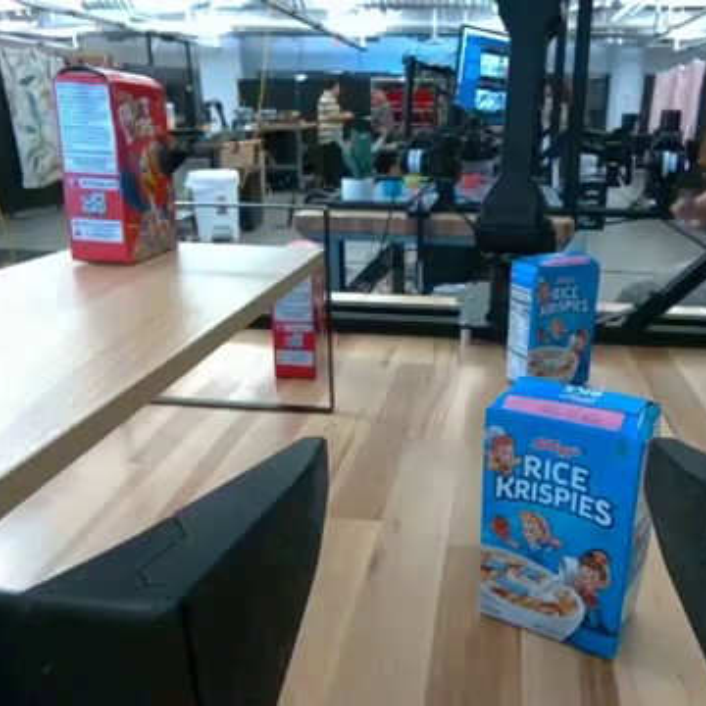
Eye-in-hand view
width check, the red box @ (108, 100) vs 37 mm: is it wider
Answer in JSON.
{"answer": true}
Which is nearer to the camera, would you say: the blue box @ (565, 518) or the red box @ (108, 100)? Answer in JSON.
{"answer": "blue box"}
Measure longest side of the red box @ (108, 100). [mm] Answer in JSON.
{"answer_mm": 123}
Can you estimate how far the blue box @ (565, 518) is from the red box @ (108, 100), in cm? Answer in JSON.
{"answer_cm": 38}
